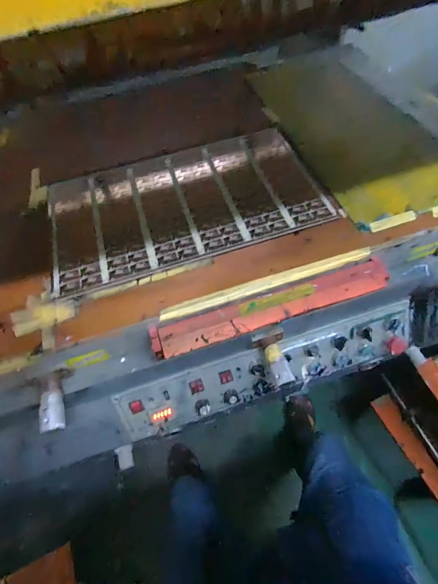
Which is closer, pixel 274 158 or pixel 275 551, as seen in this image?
pixel 274 158

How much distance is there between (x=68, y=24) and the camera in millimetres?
129

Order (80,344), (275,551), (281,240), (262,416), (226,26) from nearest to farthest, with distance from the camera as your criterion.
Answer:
1. (226,26)
2. (80,344)
3. (281,240)
4. (275,551)
5. (262,416)

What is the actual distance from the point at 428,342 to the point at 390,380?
1.083 ft

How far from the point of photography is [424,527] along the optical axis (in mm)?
1039

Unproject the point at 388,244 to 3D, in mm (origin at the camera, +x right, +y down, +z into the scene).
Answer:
(286, -79, 542)

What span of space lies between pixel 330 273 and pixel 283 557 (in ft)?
2.70

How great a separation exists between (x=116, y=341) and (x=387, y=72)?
100.1cm

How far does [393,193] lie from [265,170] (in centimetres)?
24.8

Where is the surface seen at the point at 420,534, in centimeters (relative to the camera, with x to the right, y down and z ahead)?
(65.9, 79.4, 105.2)

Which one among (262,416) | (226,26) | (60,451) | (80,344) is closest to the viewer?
(226,26)

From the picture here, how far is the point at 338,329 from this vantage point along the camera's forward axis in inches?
25.08

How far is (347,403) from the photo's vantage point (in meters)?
1.24

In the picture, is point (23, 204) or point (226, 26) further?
point (23, 204)

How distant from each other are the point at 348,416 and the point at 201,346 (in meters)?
0.99

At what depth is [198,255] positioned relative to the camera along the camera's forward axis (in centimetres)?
55.4

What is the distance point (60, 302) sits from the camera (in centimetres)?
52.8

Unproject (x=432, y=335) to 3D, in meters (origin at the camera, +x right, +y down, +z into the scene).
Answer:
(0.470, 0.096, 0.709)

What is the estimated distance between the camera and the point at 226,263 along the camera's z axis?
1.779ft

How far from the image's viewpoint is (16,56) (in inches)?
6.43

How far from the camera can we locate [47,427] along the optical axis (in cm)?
46.6

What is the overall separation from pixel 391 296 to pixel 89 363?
568mm

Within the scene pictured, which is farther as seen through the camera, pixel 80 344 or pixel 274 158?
pixel 274 158
